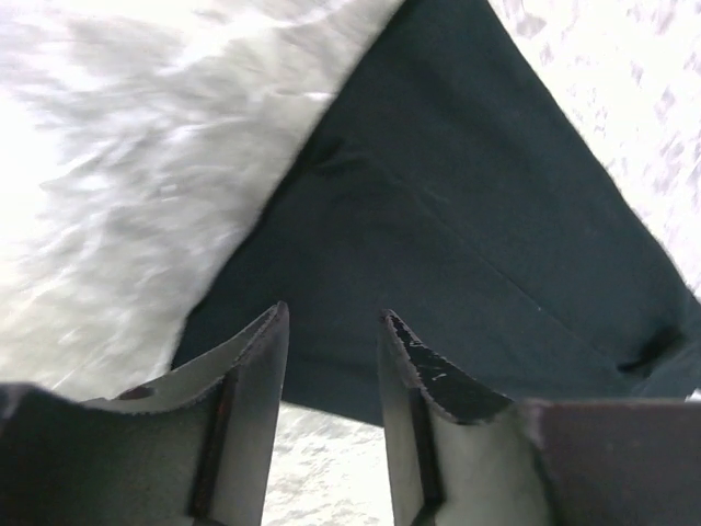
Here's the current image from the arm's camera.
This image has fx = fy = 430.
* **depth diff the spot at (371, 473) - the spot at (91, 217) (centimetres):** 16
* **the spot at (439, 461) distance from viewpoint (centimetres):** 5
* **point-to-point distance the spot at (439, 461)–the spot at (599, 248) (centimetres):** 33
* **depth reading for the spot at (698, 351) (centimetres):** 49
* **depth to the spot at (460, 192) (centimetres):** 24
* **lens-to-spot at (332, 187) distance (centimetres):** 21
